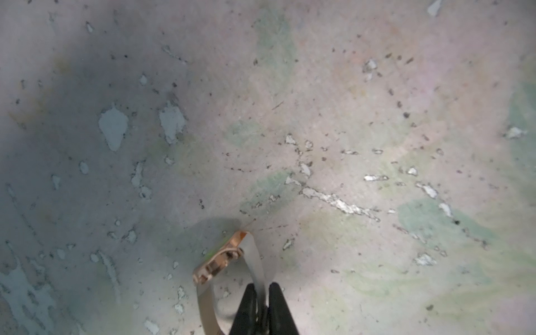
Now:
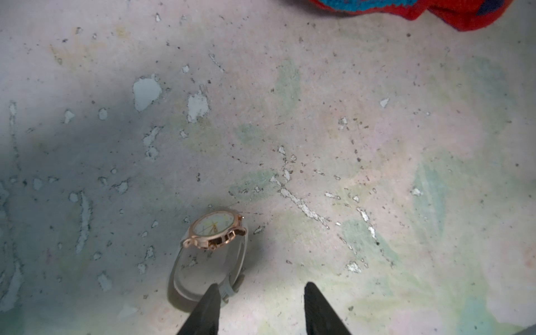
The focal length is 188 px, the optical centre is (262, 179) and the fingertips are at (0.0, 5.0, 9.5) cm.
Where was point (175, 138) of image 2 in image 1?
[162, 168]
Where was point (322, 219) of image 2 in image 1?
[367, 212]
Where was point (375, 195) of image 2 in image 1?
[442, 158]
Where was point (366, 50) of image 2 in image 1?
out of view
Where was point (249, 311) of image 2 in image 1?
[302, 330]
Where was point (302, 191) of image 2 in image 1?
[331, 184]
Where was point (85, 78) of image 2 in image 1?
[52, 135]
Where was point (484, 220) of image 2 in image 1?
out of view
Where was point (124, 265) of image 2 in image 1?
[162, 309]
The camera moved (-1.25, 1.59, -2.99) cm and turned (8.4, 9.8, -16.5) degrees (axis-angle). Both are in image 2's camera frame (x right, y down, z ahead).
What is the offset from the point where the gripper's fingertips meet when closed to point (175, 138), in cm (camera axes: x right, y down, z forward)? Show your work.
In image 1: (162, 168)
Lens distortion: small
Corrected for the turn = (162, 168) rotated by (-8.4, -9.8, 16.5) degrees = (122, 160)
Parallax in x = 122 - 175 = -53 px
Pixels from centre = 122 - 262 = -140 px
Depth = (focal length · move right - pixels from centre · move ahead) / parallax = (188 · (-1.25) - (-140) · (-2.99)) / (-53) = (-235 - 418.6) / (-53) = -653.6 / (-53) = 12.3 cm
Right of the camera ≈ -5.7 cm
Down from the camera ≈ -2.5 cm
Offset = (right, down, depth) - fingertips = (-5.7, -2.5, 12.3) - (0.0, 5.0, 9.5) = (-5.7, -7.5, 2.8) cm
Is that point where the fingertips would close? no
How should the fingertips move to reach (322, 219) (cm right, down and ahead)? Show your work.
In image 1: (367, 212)
Lens distortion: small
Corrected for the turn = (367, 212) rotated by (-8.4, -9.8, 16.5) degrees = (315, 261)
Parallax in y = 261 - 219 = 42 px
Pixels from centre = 261 - 179 = 82 px
Depth = (focal length · move down - pixels from centre · move ahead) / parallax = (188 · 1.59 - 82 · (-2.99)) / 42 = (298.92 - (-245.18)) / 42 = 544.1 / 42 = 13.0 cm
Right of the camera ≈ 4.1 cm
Down from the camera ≈ 2.6 cm
Offset = (right, down, depth) - fingertips = (4.1, 2.6, 13.0) - (0.0, 5.0, 9.5) = (4.1, -2.4, 3.5) cm
Is that point where the fingertips would close? no
